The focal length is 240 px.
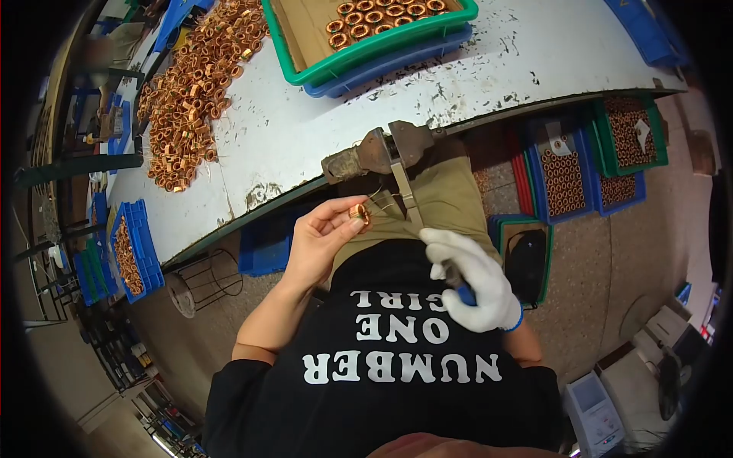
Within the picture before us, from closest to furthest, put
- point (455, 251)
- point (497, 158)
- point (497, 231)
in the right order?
point (455, 251) → point (497, 231) → point (497, 158)

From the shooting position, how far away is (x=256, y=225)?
3.707 ft

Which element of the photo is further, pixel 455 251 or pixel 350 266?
pixel 350 266

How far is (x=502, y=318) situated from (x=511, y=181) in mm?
889

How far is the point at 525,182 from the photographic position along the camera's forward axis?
2.561 feet

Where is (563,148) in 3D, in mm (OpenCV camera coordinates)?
(705, -296, 606)

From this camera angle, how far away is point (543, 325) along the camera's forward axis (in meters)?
1.00

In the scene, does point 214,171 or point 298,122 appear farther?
point 214,171

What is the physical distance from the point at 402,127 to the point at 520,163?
79.9cm

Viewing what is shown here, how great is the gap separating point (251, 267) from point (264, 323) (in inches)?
34.76

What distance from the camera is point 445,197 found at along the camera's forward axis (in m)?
0.48

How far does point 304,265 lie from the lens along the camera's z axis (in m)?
0.26

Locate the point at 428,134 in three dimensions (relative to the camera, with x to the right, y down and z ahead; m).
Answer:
(0.065, -0.107, 0.245)

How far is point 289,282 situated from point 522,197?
0.96 m

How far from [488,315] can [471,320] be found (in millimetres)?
19

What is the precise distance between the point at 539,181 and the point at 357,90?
0.69 m

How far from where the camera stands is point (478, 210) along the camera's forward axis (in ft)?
1.58

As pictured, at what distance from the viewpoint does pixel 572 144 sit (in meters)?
0.59

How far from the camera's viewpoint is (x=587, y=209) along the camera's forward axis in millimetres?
618

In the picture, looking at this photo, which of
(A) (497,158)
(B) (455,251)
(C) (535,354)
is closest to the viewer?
(B) (455,251)

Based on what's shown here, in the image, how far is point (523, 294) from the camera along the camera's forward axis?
0.80 meters

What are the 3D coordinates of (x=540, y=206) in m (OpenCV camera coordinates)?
(0.621, -0.083, 0.695)

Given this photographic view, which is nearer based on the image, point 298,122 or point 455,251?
point 455,251
